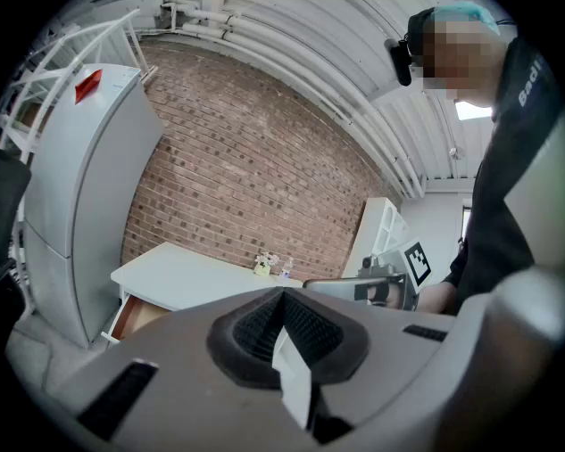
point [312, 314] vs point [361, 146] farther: Point [361, 146].
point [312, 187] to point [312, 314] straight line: 1287 mm.
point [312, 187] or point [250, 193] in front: Point [250, 193].
